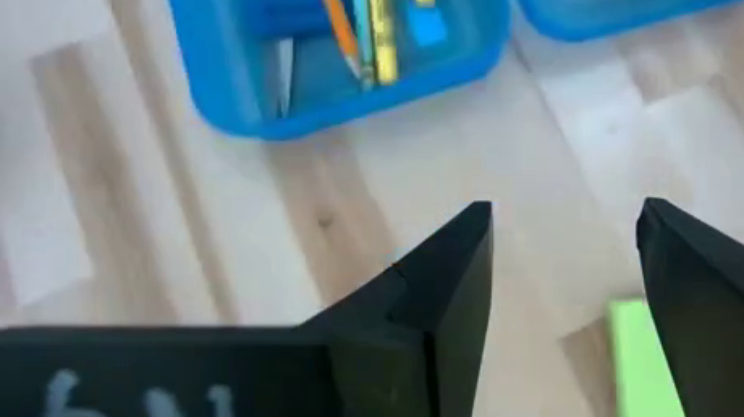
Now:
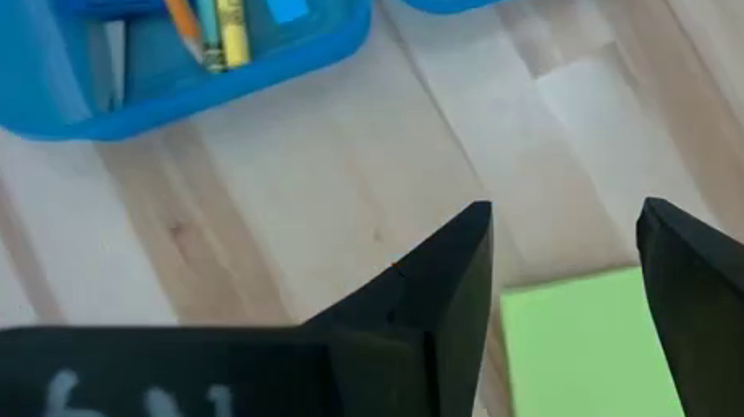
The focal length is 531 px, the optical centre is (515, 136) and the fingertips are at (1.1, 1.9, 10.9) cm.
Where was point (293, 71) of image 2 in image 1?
[432, 89]
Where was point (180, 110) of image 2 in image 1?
[335, 118]
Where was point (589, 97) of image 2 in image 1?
[697, 124]
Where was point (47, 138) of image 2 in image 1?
[232, 134]
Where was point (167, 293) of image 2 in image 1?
[314, 280]
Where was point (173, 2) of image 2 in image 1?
[338, 23]
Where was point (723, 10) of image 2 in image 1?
out of view
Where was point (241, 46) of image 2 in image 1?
[391, 64]
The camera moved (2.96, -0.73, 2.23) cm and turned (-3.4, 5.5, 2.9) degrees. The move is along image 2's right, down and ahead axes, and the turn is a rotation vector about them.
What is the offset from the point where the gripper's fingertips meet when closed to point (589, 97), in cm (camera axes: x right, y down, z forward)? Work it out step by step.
Match in image 1: (697, 124)
Lens distortion: small
With the camera's turn undone = (697, 124) rotated by (3.4, -5.5, -2.9) degrees = (641, 85)
Shift in x = 641 − 589 = 52 px
Pixels from centre = 641 − 515 = 126 px
Depth = (focal length × move right − pixels from centre × move ahead) ÷ shift = (531 × 2.96 − 126 × 2.23) ÷ 52 = (1571.76 − 280.98) ÷ 52 = 1290.78 ÷ 52 = 24.8 cm
Right of the camera = (x − centre x) × depth ÷ focal length = (589 − 515) × 24.8 ÷ 531 = 3.5 cm
Down from the camera = (y − centre y) × depth ÷ focal length = (97 − 136) × 24.8 ÷ 531 = -1.8 cm
Offset = (right, down, depth) − fingertips = (3.5, -1.8, 24.8) − (1.1, 1.9, 10.9) = (2.4, -3.7, 13.9) cm
Would closing now pinch that exact spot? no
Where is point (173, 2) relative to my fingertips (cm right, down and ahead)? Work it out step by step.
Match in image 1: (338, 23)
Lens distortion: small
With the camera's turn undone = (338, 23) rotated by (3.4, -5.5, -2.9) degrees = (270, -5)
Shift in x = 270 − 173 = 97 px
Pixels from centre = 270 − 515 = -245 px
Depth = (focal length × move right − pixels from centre × move ahead) ÷ shift = (531 × 2.96 − (-245) × 2.23) ÷ 97 = (1571.76 − (-546.35)) ÷ 97 = 2118.11 ÷ 97 = 21.8 cm
Right of the camera ≈ -14.2 cm
Down from the camera ≈ -5.6 cm
Offset = (right, down, depth) − fingertips = (-14.2, -5.6, 21.8) − (1.1, 1.9, 10.9) = (-15.3, -7.5, 10.9) cm
Would closing now pinch that exact spot? no
